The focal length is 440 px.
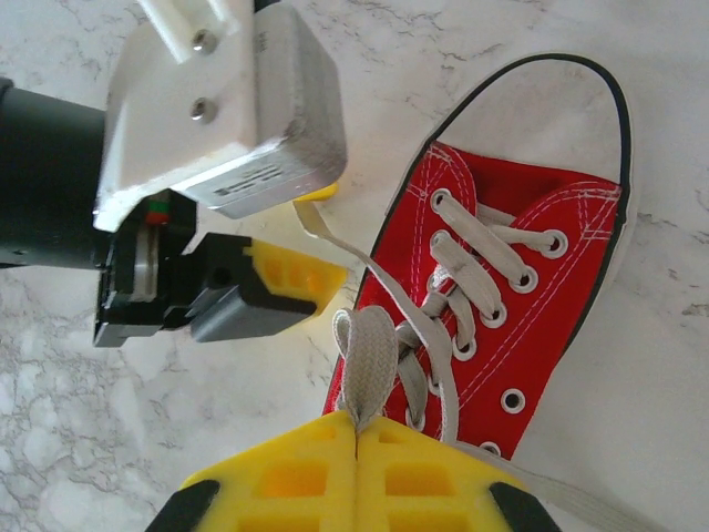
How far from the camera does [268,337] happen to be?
0.224m

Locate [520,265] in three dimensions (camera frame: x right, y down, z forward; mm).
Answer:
(56, -1, 146)

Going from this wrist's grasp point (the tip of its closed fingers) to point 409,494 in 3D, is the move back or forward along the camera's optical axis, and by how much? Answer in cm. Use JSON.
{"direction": "back", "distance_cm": 2.1}

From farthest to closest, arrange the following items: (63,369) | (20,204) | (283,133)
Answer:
1. (63,369)
2. (20,204)
3. (283,133)

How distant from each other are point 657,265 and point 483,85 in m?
0.112

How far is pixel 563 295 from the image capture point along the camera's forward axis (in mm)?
143

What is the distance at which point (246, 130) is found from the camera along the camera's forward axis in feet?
0.297

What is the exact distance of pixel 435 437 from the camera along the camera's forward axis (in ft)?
0.478

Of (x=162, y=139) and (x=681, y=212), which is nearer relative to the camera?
(x=162, y=139)

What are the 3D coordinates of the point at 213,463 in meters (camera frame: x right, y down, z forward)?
(-0.072, 0.099, 0.221)

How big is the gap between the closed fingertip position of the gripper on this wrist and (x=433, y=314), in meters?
0.067

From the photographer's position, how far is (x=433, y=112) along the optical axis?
0.712 feet

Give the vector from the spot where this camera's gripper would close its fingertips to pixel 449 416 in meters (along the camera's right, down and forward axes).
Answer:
(0.030, 0.011, 0.047)

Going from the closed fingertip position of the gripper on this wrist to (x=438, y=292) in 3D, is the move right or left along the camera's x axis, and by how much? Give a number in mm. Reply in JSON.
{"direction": "right", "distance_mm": 29}

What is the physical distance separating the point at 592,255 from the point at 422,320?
59mm

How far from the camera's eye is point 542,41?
8.05 inches

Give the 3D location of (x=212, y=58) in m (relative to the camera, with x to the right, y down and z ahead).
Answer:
(-0.032, -0.048, 0.099)

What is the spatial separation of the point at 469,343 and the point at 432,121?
0.393 ft

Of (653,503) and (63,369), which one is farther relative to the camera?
(63,369)

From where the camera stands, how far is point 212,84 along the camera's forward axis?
0.097 meters

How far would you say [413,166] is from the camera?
0.181 m

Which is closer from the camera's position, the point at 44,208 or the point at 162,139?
the point at 162,139

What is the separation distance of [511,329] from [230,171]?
104 millimetres

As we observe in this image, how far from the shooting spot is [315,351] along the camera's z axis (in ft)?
0.701

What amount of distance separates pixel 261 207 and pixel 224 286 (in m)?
0.041

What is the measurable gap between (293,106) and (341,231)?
132 millimetres

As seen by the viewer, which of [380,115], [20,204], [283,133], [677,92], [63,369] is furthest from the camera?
[63,369]
